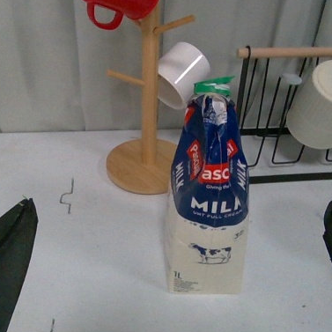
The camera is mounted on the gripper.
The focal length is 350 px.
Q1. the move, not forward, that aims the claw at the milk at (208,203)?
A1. Right 4.2 cm, down 11.6 cm.

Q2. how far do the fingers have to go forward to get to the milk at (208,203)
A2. 12.8 cm.

